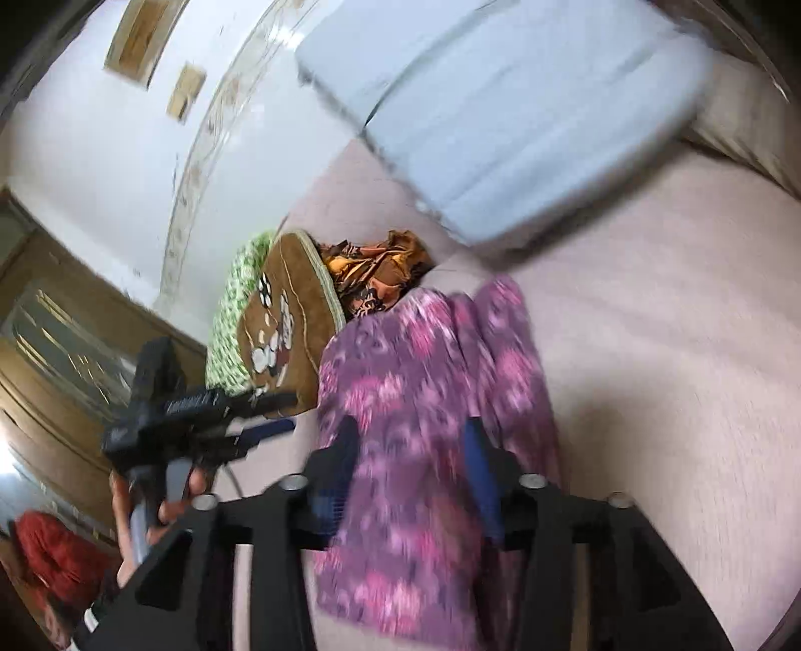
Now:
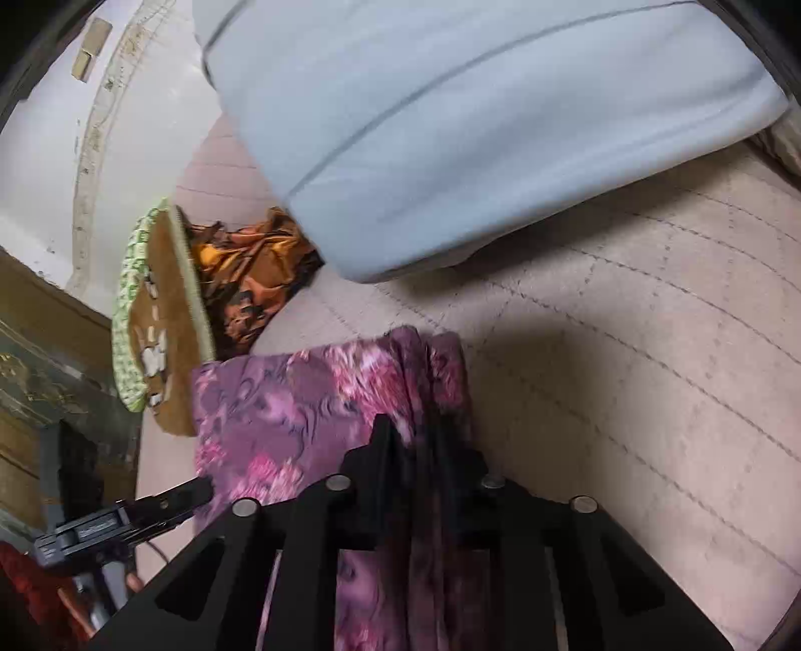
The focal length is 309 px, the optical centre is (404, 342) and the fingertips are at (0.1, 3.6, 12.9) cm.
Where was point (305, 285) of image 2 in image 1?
[413, 287]
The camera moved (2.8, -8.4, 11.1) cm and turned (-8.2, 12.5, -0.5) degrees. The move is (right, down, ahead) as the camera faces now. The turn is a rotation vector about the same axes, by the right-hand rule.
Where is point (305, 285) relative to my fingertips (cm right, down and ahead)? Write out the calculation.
In image 1: (413, 287)
Lens distortion: small
With the camera's turn undone = (413, 287) rotated by (8.2, -12.5, 0.5) degrees = (345, 238)
Shift in y = 238 - 285 = -47 px
Pixels from centre = 238 - 342 = -104 px
Depth = (focal length * move down - pixels from centre * move ahead) / shift = (309 * (-8.4) - (-104) * 11.1) / (-47) = (-2595.6 - (-1154.4)) / (-47) = -1441.2 / (-47) = 30.7 cm
Right of the camera ≈ -10.4 cm
Down from the camera ≈ -6.1 cm
From the fingertips = (right, down, depth) - fingertips = (-10.4, -6.1, 30.7) - (0.1, 3.6, 12.9) = (-10.5, -9.7, 17.8) cm
Would closing now pinch that exact spot? no
